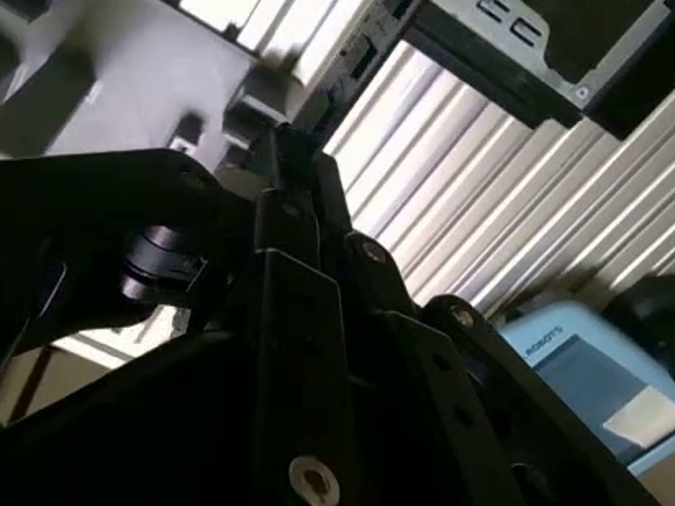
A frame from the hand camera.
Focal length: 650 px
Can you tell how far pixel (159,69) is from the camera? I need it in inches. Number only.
14.9
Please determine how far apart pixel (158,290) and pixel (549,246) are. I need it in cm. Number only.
42.2
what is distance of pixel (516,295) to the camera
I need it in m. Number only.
0.506
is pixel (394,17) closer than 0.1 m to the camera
no
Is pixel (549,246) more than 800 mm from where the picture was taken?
no
